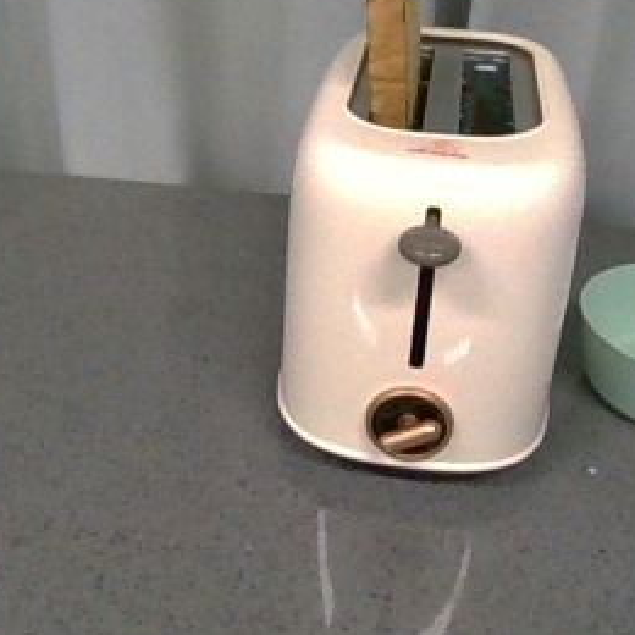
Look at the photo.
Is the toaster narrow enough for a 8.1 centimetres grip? no
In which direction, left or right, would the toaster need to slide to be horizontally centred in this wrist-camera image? left
